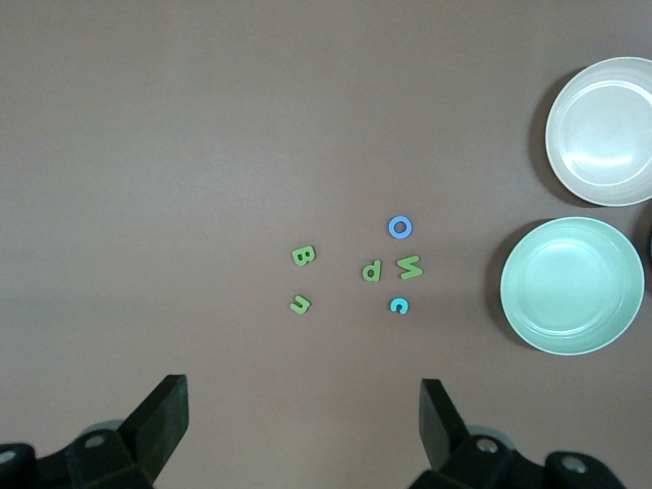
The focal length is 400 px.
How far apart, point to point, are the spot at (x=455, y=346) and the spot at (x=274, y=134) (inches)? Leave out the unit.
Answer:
16.3
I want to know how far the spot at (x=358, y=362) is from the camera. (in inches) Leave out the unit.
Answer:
23.7
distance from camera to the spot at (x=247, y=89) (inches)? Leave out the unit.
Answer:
22.4
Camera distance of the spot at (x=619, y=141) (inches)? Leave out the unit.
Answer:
21.6
